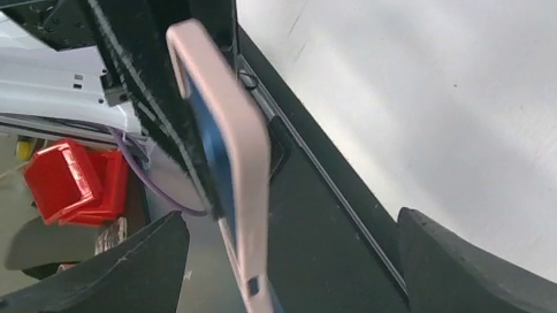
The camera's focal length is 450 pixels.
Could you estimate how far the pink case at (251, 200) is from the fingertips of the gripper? Roughly 15mm.
